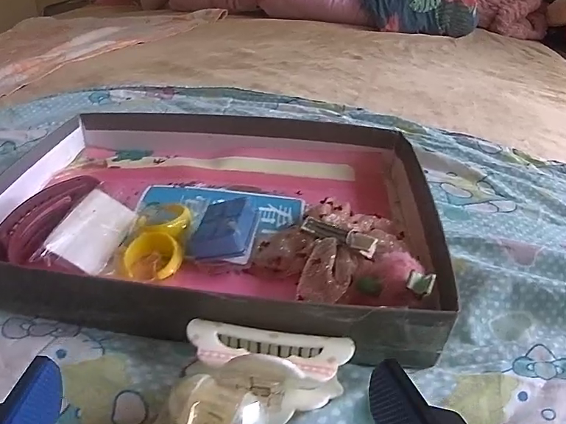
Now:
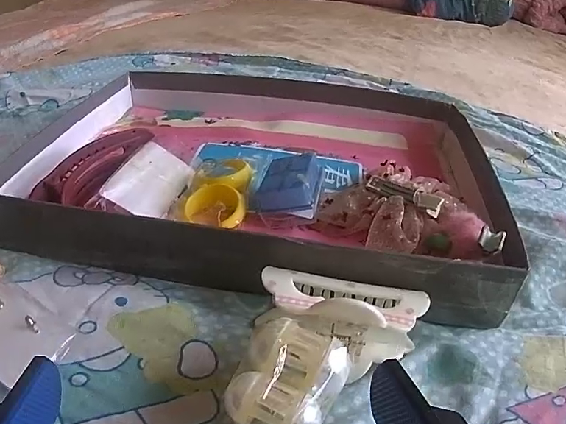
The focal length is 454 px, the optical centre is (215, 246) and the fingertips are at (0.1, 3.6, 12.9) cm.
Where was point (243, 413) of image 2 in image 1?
out of view
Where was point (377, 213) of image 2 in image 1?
[309, 256]
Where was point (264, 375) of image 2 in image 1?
out of view
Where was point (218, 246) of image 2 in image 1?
[149, 299]
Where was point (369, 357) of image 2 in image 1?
[291, 405]
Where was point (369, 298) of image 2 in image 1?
[293, 348]
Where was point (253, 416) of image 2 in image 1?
out of view
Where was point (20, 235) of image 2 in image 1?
out of view
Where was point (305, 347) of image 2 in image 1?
[217, 403]
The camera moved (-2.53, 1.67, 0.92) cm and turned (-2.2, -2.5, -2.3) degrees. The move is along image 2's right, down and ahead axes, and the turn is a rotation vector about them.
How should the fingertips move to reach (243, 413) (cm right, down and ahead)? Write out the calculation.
In image 1: out of view, so can't triangulate
Depth by eye ~ 14.2 cm
Right of the camera ~ 0.9 cm
Down from the camera ~ 5.5 cm
Offset = (right, down, depth) - fingertips = (0.9, 5.5, 14.2) - (0.1, 3.6, 12.9) = (0.8, 1.9, 1.3) cm
Between the fingers? no
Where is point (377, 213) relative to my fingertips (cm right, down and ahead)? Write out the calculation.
In image 1: (309, 256)
Lens distortion: too large to triangulate
Depth by eye ~ 23.8 cm
Right of the camera ~ 8.9 cm
Down from the camera ~ -1.8 cm
Offset = (right, down, depth) - fingertips = (8.9, -1.8, 23.8) - (0.1, 3.6, 12.9) = (8.8, -5.4, 10.9) cm
Between the fingers? no
